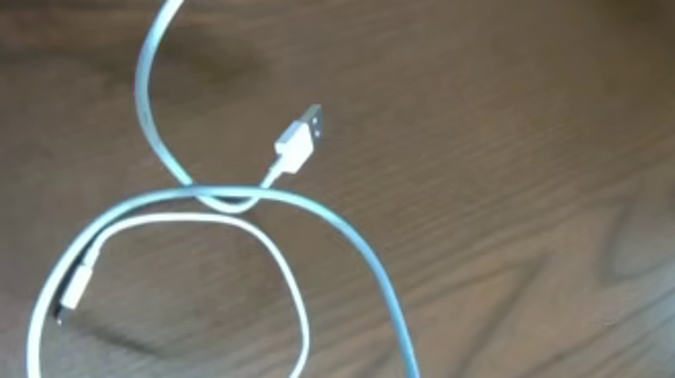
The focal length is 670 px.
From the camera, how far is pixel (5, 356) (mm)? 277 mm
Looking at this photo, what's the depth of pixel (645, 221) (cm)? 42.8 cm
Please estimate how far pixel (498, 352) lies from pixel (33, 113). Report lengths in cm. 25.5 cm
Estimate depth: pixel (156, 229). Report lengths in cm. 30.4 cm
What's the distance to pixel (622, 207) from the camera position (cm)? 42.0 cm
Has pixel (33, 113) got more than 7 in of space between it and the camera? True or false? True
